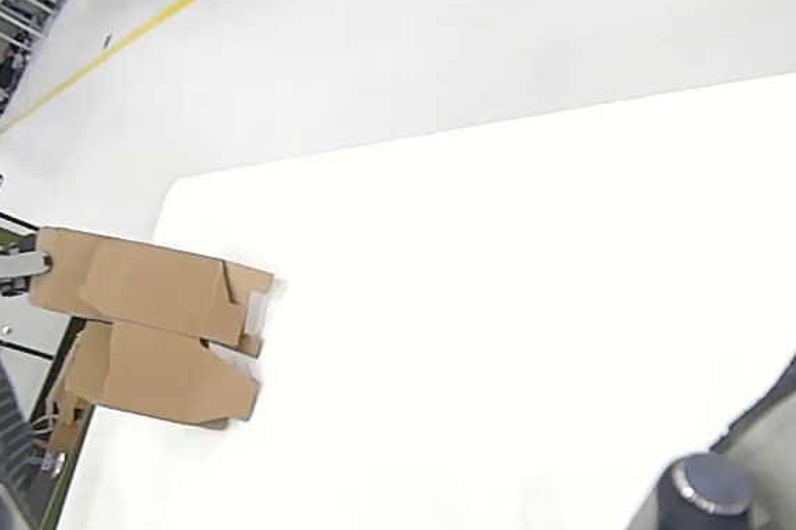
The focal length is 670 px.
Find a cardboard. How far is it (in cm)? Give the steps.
Position in the image: (101, 279)
Endpoints: (51, 266), (249, 310)
Apparent size = √((249 − 51)² + (310 − 266)²) = 203 px
Real size ≈ 19.4 cm
Distance = focal length × real size / apparent size = 670 × 19.4 / 203 = 64.0 cm
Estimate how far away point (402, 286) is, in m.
0.489
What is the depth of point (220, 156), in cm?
218.3
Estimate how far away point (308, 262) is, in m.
0.591
